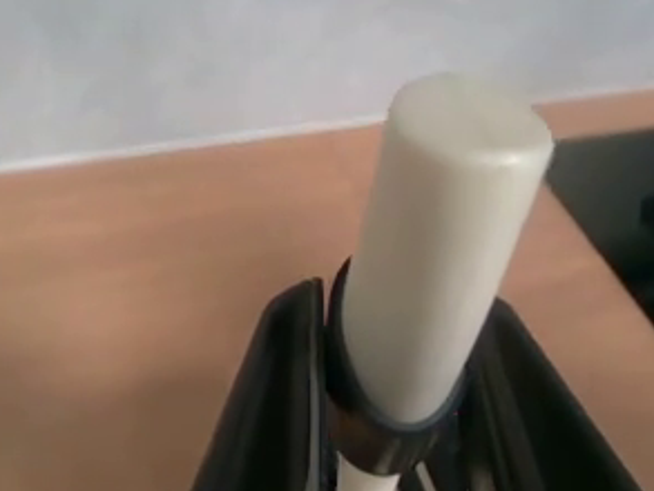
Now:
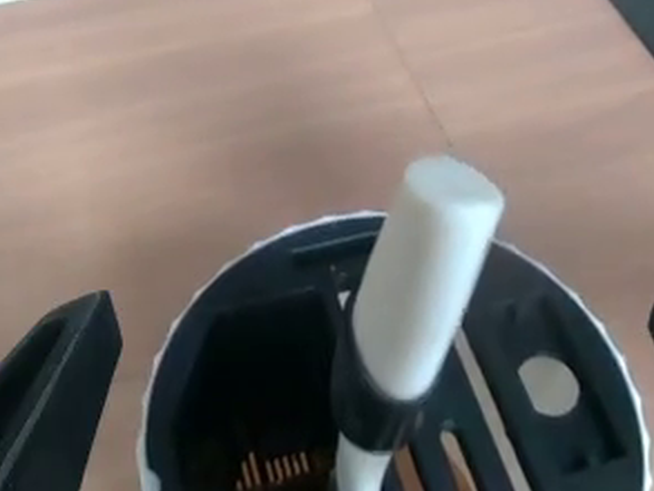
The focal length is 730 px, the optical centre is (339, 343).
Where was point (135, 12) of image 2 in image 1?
[149, 182]
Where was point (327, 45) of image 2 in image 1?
[313, 218]
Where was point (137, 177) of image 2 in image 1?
[146, 326]
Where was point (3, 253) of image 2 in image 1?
[25, 388]
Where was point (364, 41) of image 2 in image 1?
[345, 216]
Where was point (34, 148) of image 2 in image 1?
[57, 296]
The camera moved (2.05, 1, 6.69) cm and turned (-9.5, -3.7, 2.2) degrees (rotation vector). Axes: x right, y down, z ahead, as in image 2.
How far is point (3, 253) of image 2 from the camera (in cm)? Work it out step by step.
In image 1: (25, 388)
Lens distortion: small
With the camera's turn undone = (25, 388) rotated by (9.5, 3.7, -2.2) degrees = (78, 278)
Parallax in x = 78 − 3 = 75 px
Pixels from centre = 78 − 339 = -261 px
Depth = (focal length × move right − pixels from centre × move ahead) ÷ parallax = (730 × 2.05 − (-261) × 6.69) ÷ 75 = (1496.5 − (-1746.09)) ÷ 75 = 3242.59 ÷ 75 = 43.2 cm
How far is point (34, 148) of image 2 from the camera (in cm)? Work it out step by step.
In image 1: (57, 296)
Lens distortion: small
With the camera's turn undone = (57, 296) rotated by (9.5, 3.7, -2.2) degrees = (100, 185)
Parallax in x = 100 − 34 = 66 px
Pixels from centre = 100 − 339 = -239 px
Depth = (focal length × move right − pixels from centre × move ahead) ÷ parallax = (730 × 2.05 − (-239) × 6.69) ÷ 66 = (1496.5 − (-1598.91)) ÷ 66 = 3095.41 ÷ 66 = 46.9 cm
